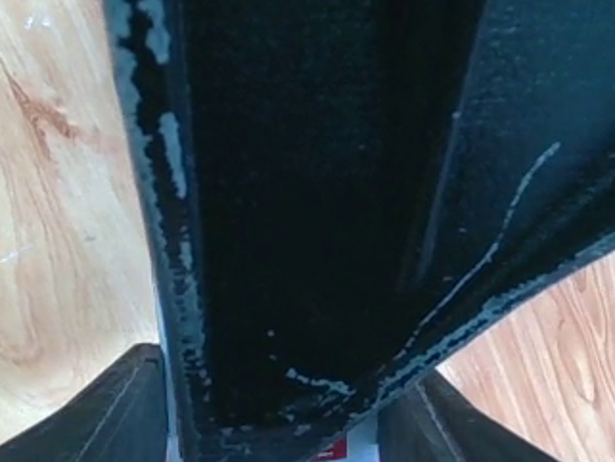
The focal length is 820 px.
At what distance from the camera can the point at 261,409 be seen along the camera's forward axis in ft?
0.28

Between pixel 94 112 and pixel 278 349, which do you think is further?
pixel 94 112

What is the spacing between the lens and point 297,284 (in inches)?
3.02

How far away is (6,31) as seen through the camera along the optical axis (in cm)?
22.5

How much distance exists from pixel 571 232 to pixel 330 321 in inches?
0.95

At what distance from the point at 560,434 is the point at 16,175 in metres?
0.25

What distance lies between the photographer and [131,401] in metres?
0.11

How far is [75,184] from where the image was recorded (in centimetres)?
23.9

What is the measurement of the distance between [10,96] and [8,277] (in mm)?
51

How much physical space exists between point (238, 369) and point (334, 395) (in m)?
0.01

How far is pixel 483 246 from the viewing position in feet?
0.26

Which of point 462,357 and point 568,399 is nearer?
point 462,357

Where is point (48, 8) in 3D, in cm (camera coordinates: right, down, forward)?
(-7.3, -6.3, 23.1)

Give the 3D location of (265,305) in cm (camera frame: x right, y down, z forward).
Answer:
(-0.4, 0.7, 7.7)

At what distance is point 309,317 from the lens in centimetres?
7.9

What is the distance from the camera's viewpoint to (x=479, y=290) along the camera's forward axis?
0.08 m

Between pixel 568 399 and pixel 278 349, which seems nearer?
pixel 278 349

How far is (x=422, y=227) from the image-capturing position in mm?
75

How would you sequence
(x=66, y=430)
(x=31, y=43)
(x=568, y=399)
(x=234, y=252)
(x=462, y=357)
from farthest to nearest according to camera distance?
1. (x=568, y=399)
2. (x=462, y=357)
3. (x=31, y=43)
4. (x=66, y=430)
5. (x=234, y=252)

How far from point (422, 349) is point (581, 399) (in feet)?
1.01

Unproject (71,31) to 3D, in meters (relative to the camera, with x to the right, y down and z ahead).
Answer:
(-0.068, -0.057, 0.235)

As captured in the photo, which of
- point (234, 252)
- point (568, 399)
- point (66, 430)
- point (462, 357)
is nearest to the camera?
point (234, 252)
